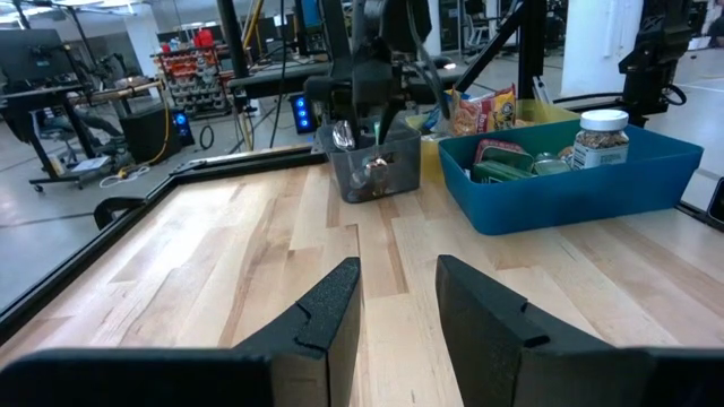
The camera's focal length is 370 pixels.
Is the gap between the fingertips and the blue bin at pixel <609, 191> smaller than 93 centimetres? Reply YES or NO. YES
Give the distance from the end effector fingertips to the white-capped jar at pixel <602, 139>. In cm, please. Answer in a sentence. From the end effector fingertips to the white-capped jar at pixel <602, 139> it is 39.3 centimetres.
Please find the distance between the small grey bin at pixel <365, 182> and the gripper's fingertips. In cm, please. Answer in a sentence. Measured at the fingertips, my distance to the small grey bin at pixel <365, 182> is 42.7 centimetres.
